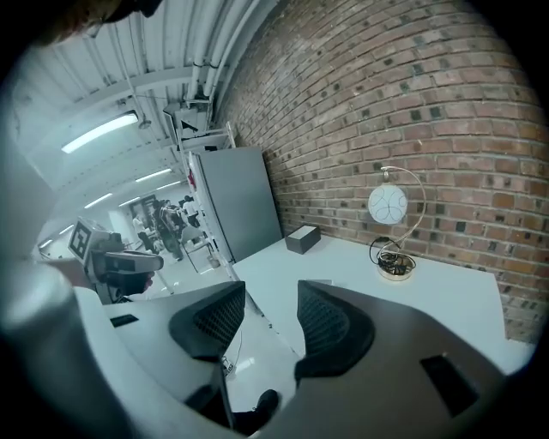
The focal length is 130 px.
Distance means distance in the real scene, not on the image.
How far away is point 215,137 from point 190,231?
1.774 m

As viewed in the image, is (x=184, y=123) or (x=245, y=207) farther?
(x=184, y=123)

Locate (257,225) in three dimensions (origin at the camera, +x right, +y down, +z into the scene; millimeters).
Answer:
(-129, 60, 1045)

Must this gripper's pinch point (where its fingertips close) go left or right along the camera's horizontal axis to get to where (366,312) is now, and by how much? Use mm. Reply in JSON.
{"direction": "right", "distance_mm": 52}

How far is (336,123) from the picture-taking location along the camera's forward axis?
0.515 metres

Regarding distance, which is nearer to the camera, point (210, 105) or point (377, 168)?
point (377, 168)

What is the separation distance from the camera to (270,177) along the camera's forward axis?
1.150 m

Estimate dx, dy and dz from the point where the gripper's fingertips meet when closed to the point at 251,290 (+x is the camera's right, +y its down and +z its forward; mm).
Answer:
(-93, 278, 438)

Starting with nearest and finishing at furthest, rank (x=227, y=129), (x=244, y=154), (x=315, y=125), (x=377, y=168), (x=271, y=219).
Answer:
(x=377, y=168) → (x=315, y=125) → (x=244, y=154) → (x=271, y=219) → (x=227, y=129)

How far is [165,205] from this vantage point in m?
3.050

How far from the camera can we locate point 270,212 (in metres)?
1.102

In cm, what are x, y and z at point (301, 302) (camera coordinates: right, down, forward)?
(2.2, 6.8, 9.3)

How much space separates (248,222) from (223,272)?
1.417 metres

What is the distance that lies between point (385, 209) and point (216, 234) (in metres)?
1.054

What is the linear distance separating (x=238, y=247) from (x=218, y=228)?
8.37 inches

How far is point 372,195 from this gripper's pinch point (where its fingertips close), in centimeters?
45.8

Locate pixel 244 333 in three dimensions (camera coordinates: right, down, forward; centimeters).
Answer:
(-25.6, 102.6, 91.9)

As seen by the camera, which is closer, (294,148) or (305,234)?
(305,234)

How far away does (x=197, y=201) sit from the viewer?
126.3cm

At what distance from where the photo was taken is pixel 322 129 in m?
0.586

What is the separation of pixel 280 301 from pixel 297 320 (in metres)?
0.108

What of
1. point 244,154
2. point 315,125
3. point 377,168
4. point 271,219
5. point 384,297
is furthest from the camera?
point 271,219

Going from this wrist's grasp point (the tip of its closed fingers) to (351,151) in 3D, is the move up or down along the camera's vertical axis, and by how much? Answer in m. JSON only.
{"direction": "up", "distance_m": 0.366}

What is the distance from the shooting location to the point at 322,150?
0.643m

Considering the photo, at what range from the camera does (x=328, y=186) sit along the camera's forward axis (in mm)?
708

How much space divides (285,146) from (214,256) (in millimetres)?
2001

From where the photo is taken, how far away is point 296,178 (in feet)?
2.930
